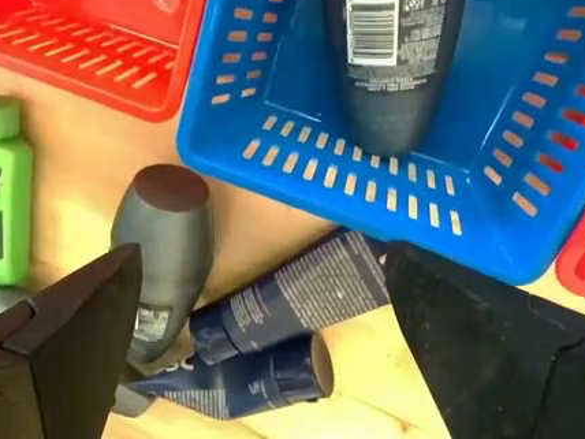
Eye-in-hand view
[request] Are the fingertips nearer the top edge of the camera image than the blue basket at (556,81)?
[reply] no
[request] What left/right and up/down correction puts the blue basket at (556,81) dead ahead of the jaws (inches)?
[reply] 3.6 to the right, then 1.6 up
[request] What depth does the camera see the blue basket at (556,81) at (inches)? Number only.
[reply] 5.5
